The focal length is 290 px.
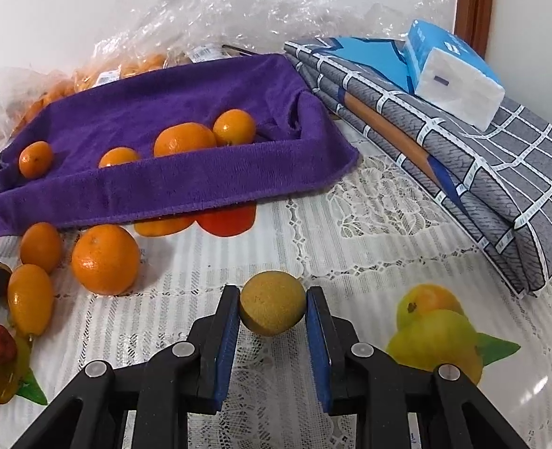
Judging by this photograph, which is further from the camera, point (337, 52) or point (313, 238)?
point (337, 52)

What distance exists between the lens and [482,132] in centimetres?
22.5

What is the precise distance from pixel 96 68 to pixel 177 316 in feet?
1.46

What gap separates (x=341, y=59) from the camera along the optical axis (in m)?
0.24

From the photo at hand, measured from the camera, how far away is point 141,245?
16.6 cm

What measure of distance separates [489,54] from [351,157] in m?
0.49

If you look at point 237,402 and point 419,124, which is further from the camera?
point 419,124

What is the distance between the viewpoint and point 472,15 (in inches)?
13.92

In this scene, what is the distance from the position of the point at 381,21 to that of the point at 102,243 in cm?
50.1

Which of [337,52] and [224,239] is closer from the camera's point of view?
[224,239]

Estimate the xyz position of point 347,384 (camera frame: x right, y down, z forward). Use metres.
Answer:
(0.020, 0.043, 0.069)

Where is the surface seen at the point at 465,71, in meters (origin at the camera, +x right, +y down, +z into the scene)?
(0.169, -0.135, 0.192)

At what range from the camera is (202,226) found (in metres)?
0.17

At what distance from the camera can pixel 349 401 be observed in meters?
0.07

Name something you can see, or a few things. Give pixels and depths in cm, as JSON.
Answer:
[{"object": "speckled yellow fruit", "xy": [273, 309], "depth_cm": 10.3}]

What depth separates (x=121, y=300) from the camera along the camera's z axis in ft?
0.46

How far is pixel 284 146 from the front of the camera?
6.46 inches

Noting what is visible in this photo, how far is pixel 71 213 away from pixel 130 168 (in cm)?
5.9
